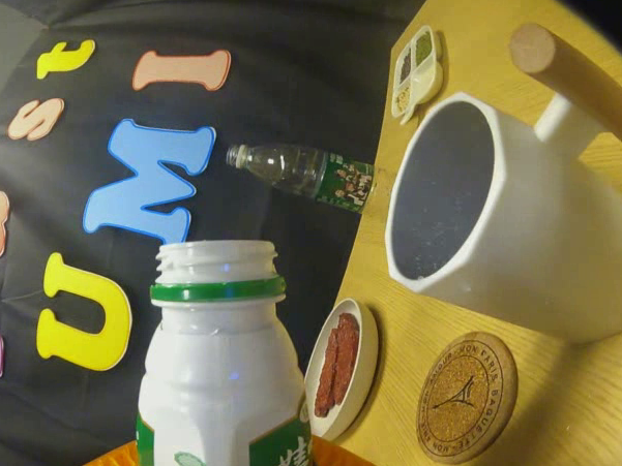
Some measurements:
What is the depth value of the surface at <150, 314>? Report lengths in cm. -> The estimated depth of the surface at <150, 314> from the camera is 65.9 centimetres.
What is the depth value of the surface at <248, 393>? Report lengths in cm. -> The estimated depth of the surface at <248, 393> from the camera is 7.6 centimetres.
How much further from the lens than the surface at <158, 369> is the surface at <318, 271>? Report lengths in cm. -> Relative to the camera, the surface at <318, 271> is deeper than the surface at <158, 369> by 62.3 centimetres.
